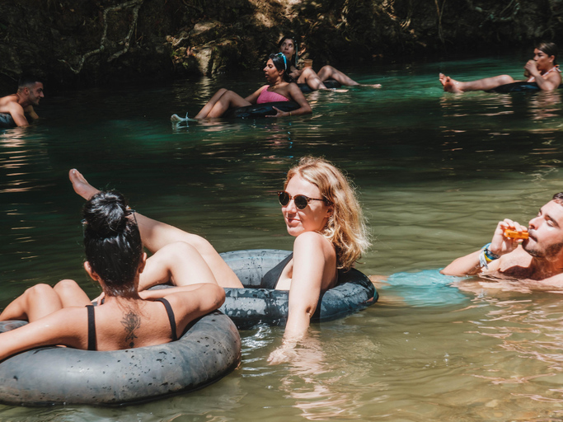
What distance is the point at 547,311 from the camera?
3.78 m

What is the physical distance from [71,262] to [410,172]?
4.04 m

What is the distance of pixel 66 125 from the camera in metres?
12.3

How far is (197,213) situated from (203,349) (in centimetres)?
329

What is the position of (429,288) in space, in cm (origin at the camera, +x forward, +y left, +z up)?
(433, -101, -52)

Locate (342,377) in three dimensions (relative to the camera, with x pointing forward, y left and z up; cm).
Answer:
(306, -29, -80)

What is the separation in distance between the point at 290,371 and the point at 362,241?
1015 mm

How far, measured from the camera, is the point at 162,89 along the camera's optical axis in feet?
58.3

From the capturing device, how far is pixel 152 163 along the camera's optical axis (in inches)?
338

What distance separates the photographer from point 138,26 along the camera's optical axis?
67.2 ft

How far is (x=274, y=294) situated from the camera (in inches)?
145

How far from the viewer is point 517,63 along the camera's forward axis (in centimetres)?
1794

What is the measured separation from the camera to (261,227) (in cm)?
576

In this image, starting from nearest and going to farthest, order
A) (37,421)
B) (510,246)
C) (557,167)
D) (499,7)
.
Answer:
(37,421) < (510,246) < (557,167) < (499,7)

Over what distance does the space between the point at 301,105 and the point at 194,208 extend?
5.88 metres

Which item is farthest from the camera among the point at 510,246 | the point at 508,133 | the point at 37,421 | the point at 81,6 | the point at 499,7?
the point at 499,7

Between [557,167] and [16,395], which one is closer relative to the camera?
[16,395]

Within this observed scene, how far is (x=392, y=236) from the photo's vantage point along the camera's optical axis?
5.48 m

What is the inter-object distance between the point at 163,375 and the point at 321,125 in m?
8.28

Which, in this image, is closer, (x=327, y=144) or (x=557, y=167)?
(x=557, y=167)

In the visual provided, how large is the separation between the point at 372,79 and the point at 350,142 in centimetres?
826

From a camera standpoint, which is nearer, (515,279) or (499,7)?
(515,279)

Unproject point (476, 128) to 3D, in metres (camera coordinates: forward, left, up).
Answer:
(9.66, -2.97, 1.25)
